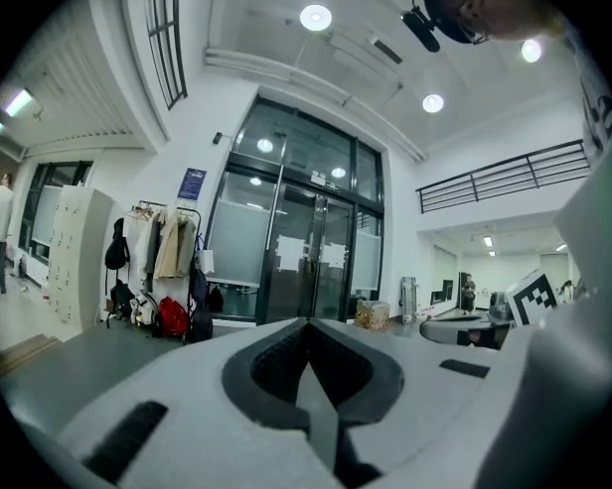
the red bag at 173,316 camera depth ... 1.20 m
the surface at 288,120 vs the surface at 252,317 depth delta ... 0.59 m
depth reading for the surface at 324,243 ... 2.87 m
